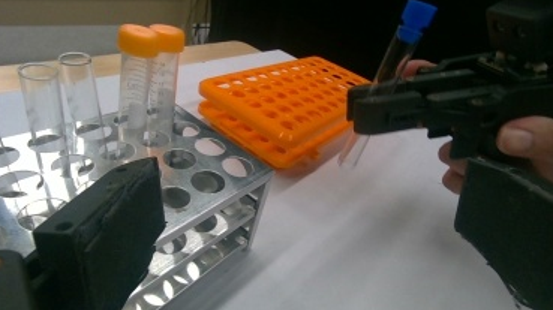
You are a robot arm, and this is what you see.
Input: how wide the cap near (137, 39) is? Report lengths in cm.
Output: 2.0cm
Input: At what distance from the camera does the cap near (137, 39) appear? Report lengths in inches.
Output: 6.7in
